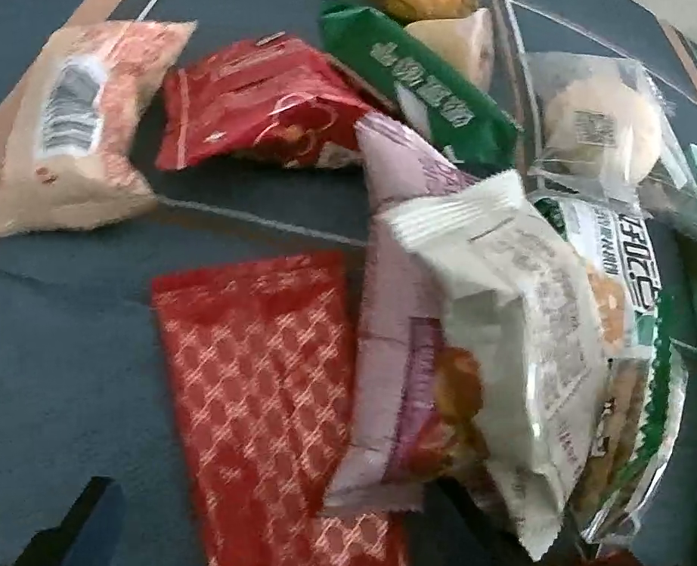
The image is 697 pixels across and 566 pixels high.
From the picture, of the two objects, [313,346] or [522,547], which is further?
[313,346]

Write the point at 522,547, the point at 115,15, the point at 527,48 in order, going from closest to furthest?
the point at 522,547 < the point at 115,15 < the point at 527,48

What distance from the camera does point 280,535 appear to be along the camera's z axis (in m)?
0.11

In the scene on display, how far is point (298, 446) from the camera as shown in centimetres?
11.9

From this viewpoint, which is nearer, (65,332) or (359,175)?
(65,332)

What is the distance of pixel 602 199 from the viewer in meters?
0.16

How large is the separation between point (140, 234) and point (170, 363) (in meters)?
0.05

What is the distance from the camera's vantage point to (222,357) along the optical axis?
0.12m

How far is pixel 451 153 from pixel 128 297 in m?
0.12

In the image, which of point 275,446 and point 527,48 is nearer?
point 275,446

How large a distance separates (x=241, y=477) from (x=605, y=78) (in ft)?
0.66

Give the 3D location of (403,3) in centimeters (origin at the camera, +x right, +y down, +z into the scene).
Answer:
(2.9, -12.6, 18.2)

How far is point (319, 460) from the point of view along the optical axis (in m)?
0.12

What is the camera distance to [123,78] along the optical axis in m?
0.14

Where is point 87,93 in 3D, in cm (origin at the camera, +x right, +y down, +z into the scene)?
(-8.0, -6.6, 12.6)

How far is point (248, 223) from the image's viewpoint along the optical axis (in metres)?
0.15

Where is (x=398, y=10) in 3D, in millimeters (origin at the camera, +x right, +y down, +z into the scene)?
(27, -124, 185)

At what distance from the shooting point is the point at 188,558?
106 millimetres

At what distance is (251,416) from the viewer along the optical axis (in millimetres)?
120

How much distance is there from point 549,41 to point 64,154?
10.37 inches

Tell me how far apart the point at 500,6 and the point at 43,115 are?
255 millimetres

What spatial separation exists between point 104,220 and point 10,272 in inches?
1.58

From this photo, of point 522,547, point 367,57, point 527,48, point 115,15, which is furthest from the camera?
point 527,48
